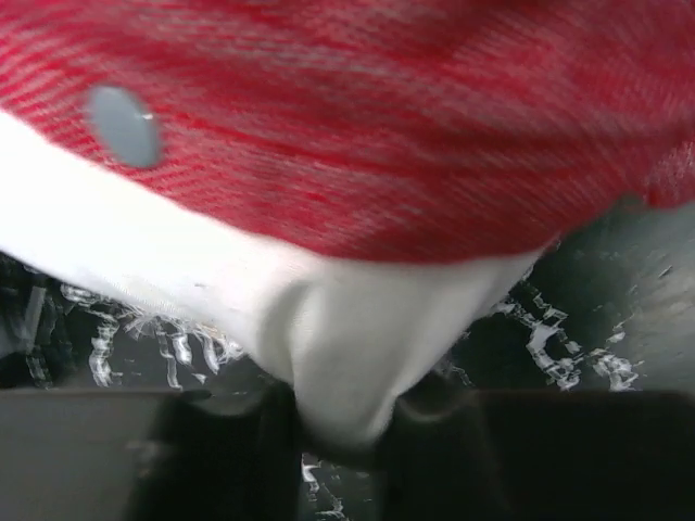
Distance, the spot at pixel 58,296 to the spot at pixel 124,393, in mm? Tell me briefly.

My estimate is 354 millimetres.

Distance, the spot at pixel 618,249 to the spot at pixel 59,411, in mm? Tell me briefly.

My estimate is 204 millimetres.

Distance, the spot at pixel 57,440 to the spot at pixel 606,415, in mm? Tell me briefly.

My estimate is 93 millimetres.

